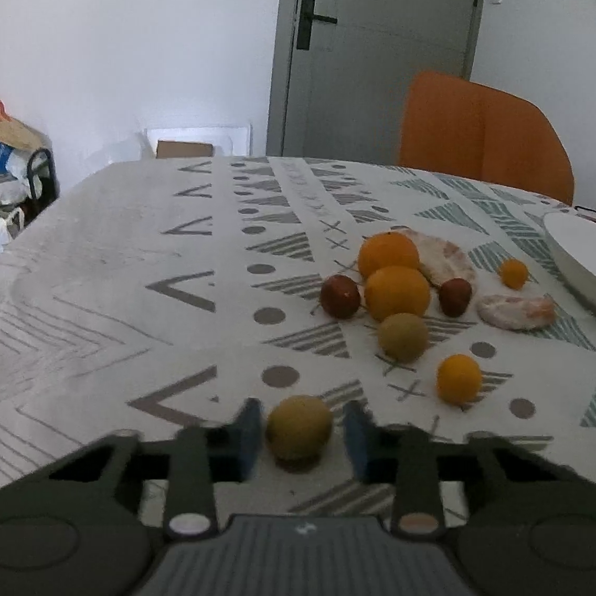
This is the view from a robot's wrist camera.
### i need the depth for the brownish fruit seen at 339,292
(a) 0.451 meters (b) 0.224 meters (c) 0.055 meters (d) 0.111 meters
b

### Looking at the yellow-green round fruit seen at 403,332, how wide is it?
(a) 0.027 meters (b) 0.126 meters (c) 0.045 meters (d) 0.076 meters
a

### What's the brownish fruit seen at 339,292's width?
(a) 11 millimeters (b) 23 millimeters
b

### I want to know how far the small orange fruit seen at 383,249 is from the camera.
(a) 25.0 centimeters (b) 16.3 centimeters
a

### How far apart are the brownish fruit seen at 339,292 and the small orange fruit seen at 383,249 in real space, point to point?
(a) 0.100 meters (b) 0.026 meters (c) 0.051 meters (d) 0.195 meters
c

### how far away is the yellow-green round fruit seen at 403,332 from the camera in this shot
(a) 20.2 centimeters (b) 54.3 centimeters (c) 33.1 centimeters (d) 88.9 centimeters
a

